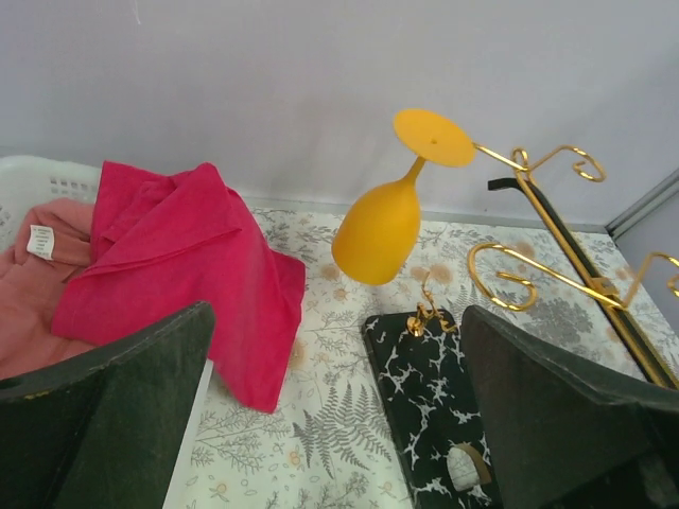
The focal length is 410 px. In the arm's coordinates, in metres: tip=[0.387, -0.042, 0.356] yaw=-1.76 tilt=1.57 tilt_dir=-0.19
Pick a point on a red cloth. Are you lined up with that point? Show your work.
Red cloth: pixel (177, 241)
Spot straight below the gripper: (229, 492)
Error right in the image ≈ -0.098 m
Error up in the image ≈ 0.200 m
Image right, in the arm's axes = (cos(yaw), sin(yaw)) = (cos(-1.76), sin(-1.76)) = (-0.188, -0.982)
Image up, in the arm's axes = (-sin(yaw), cos(yaw)) = (0.982, -0.188)
Move = error right × image right + error up × image up = -0.098 × (-0.188, -0.982) + 0.200 × (0.982, -0.188) = (0.215, 0.059) m
Goal = tip + move = (0.387, -0.042) + (0.215, 0.059) = (0.602, 0.017) m
Distance to move = √(0.215² + 0.059²) = 0.223 m
Lined up (within 0.02 m)? 0.223 ≥ 0.02, so no
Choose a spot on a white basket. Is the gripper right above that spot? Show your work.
White basket: pixel (32, 180)
Spot straight below the gripper: (229, 492)
Error right in the image ≈ -0.263 m
Error up in the image ≈ 0.262 m
Image right, in the arm's axes = (cos(yaw), sin(yaw)) = (cos(-1.76), sin(-1.76)) = (-0.188, -0.982)
Image up, in the arm's axes = (-sin(yaw), cos(yaw)) = (0.982, -0.188)
Move = error right × image right + error up × image up = -0.263 × (-0.188, -0.982) + 0.262 × (0.982, -0.188) = (0.307, 0.209) m
Goal = tip + move = (0.387, -0.042) + (0.307, 0.209) = (0.694, 0.167) m
Distance to move = √(0.307² + 0.209²) = 0.371 m
Lined up (within 0.02 m)? 0.371 ≥ 0.02, so no
